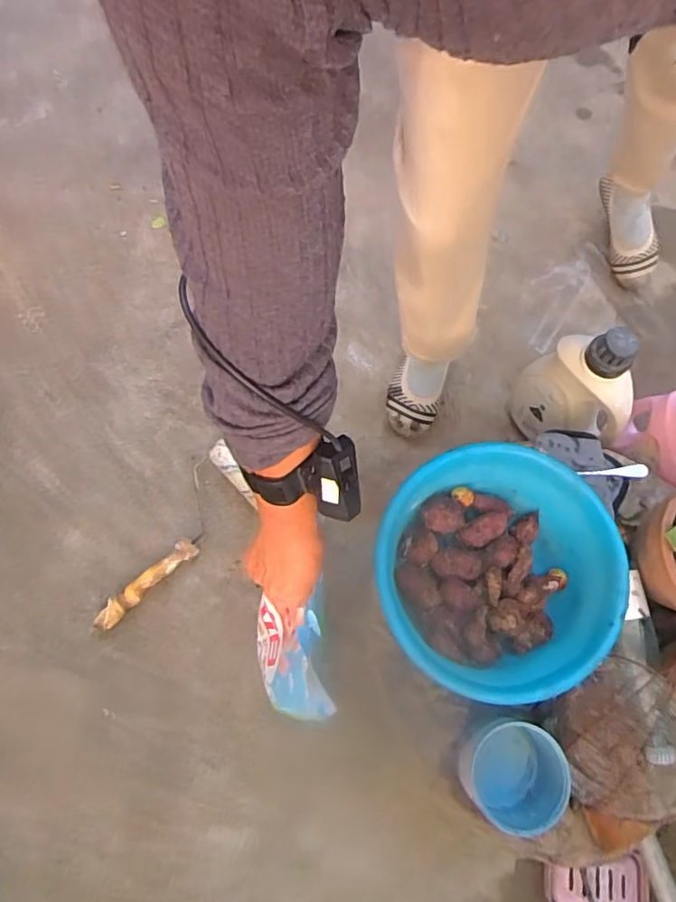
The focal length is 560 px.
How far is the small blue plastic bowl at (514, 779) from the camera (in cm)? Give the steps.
Edge pixels: (520, 720), (520, 838)
Actual size ≈ 13.6 cm
Apparent size = 838 − 720 = 118 px
Depth = focal length × actual size ÷ apparent size = 560 × 13.6 ÷ 118 = 64.5 cm
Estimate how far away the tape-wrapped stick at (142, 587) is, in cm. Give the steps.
Edge pixels: (94, 627), (195, 541)
Actual size ≈ 22.2 cm
Apparent size = √((195 − 94)² + (627 − 541)²) = 133 px
Depth = focal length × actual size ÷ apparent size = 560 × 22.2 ÷ 133 = 93.5 cm
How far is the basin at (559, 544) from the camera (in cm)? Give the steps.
Edge pixels: (501, 443), (501, 706)
Actual size ≈ 32.8 cm
Apparent size = 706 − 443 = 263 px
Depth = focal length × actual size ÷ apparent size = 560 × 32.8 ÷ 263 = 69.8 cm
